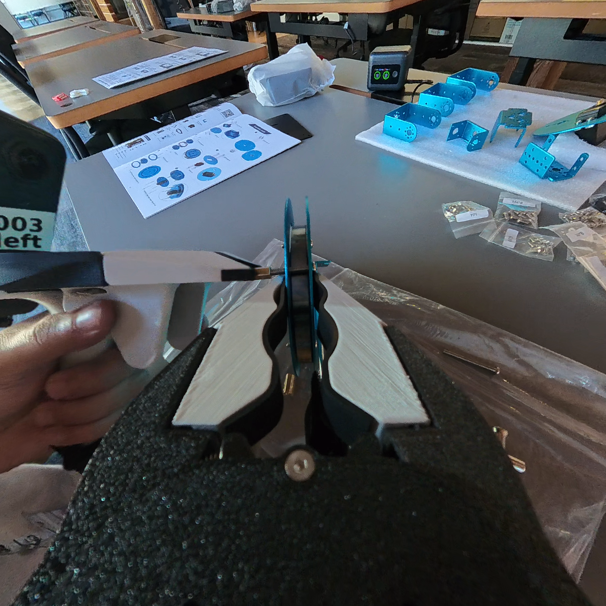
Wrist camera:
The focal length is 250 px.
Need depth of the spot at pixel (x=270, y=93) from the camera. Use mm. roughly 536 millimeters
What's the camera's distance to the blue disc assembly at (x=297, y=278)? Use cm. roughly 12 centimeters
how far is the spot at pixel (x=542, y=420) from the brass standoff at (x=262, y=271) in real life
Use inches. roughly 8 inches
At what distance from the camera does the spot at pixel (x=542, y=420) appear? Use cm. roughly 17 centimeters
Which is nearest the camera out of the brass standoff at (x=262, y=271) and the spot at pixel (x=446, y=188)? the brass standoff at (x=262, y=271)
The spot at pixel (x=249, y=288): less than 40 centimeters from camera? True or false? true
